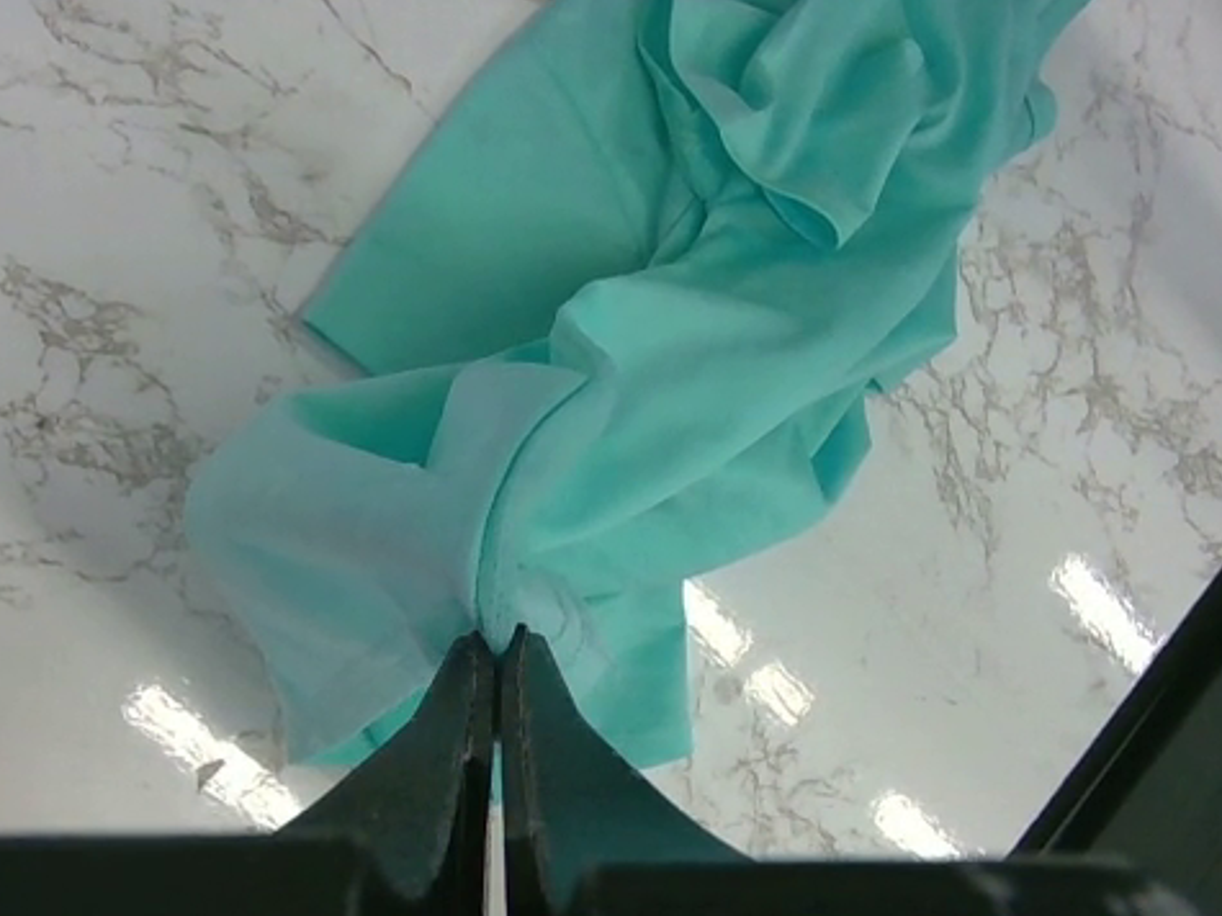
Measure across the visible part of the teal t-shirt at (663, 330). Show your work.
Actual size ≈ 21.4 cm
Edges: (406, 166), (863, 459)
Apparent size = √((863 − 406)² + (459 − 166)²) = 543 px
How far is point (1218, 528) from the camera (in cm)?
50.1
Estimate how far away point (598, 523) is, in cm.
32.3
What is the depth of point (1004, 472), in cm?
46.4
